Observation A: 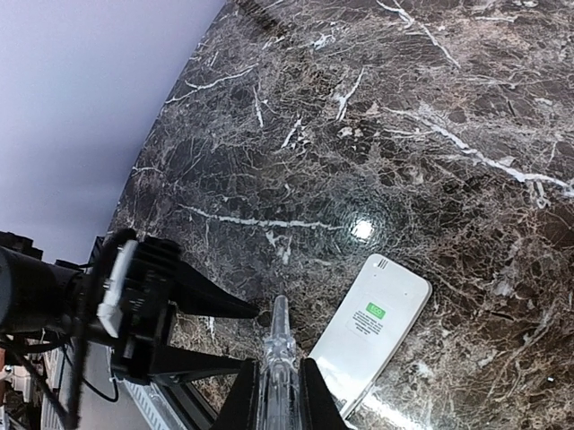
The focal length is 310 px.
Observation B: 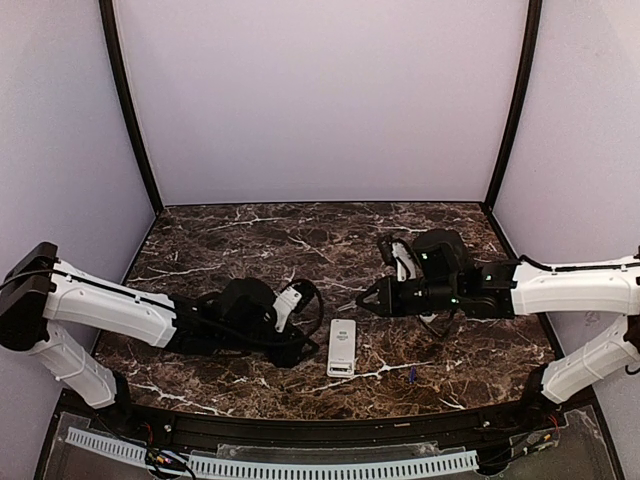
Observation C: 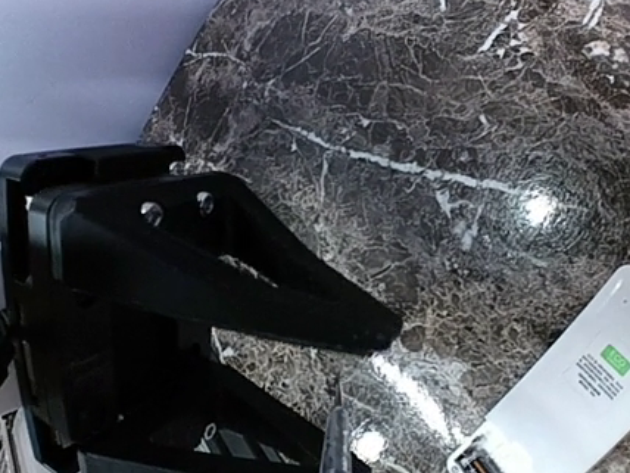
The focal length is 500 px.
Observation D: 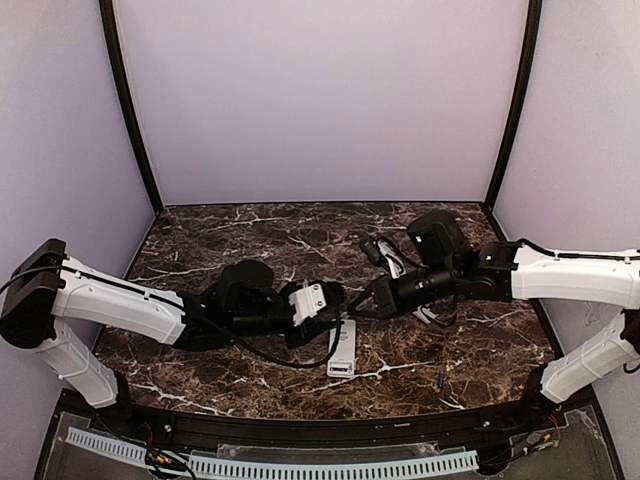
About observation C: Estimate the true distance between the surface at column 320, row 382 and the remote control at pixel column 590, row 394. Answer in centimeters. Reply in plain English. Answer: About 17.7 cm apart.
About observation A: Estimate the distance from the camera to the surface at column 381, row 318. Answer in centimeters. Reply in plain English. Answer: About 20.3 cm.
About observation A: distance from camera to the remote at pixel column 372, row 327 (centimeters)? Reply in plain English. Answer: 20.5 cm from the camera.
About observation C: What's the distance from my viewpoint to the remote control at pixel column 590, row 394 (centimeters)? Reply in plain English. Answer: Roughly 19.0 cm from the viewpoint.
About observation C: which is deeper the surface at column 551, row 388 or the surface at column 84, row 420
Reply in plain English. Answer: It would be the surface at column 551, row 388.
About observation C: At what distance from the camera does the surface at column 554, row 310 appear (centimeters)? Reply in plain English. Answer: Approximately 23.0 cm.
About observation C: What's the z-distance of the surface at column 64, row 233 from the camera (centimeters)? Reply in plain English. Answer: Roughly 10.4 cm.
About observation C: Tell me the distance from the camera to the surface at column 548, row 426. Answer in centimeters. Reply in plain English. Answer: Depth: 20.0 cm.
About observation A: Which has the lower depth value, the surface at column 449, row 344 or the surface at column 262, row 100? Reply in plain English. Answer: The surface at column 449, row 344, it seems.
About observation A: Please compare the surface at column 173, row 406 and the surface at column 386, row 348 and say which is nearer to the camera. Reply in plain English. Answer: The surface at column 386, row 348 is closest.
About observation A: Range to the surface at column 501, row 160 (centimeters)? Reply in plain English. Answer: Around 19.1 cm.
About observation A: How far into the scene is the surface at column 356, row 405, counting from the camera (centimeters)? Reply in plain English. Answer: Depth: 20.6 cm.
